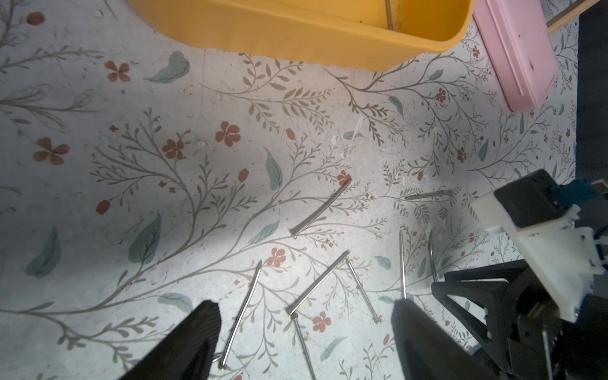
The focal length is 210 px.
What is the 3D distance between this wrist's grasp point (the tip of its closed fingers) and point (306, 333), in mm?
110

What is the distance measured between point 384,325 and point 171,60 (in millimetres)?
281

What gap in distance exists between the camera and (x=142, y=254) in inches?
5.26

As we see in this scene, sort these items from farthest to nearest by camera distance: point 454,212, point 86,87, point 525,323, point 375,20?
point 454,212
point 375,20
point 525,323
point 86,87

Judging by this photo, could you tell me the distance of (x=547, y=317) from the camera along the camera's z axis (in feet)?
0.460

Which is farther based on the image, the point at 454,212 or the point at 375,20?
the point at 454,212

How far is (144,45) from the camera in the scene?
130mm

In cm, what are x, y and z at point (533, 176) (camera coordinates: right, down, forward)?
(16.4, -0.9, 15.2)

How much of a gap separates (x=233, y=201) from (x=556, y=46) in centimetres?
57.0

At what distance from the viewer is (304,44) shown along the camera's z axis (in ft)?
0.462

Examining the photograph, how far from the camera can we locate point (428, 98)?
0.237 m

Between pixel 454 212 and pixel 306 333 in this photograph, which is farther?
pixel 454 212

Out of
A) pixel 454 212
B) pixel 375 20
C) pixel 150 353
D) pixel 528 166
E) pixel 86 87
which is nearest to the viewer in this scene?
pixel 150 353

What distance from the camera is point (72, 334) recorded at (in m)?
0.121

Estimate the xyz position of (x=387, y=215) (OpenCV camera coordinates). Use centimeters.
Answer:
(8.5, 2.4, 21.8)

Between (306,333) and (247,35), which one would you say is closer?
(247,35)

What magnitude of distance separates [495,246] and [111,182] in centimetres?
43.5

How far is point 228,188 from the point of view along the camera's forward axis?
15.3cm

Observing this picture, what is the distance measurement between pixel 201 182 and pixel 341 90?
0.137 metres

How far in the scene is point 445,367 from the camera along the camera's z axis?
62mm

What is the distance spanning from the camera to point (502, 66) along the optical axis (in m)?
0.277

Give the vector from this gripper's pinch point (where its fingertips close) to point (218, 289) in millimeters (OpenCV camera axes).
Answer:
(-61, 17, 58)

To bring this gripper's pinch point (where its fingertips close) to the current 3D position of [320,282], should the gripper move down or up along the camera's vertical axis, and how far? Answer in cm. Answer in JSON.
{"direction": "down", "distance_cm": 2.4}

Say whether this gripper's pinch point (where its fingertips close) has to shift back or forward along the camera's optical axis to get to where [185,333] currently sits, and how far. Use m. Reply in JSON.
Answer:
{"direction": "back", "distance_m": 0.022}

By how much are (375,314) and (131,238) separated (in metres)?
0.213

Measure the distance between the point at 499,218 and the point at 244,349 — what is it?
0.215m

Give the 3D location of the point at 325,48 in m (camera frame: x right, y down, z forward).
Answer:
(0.015, -0.092, 0.149)
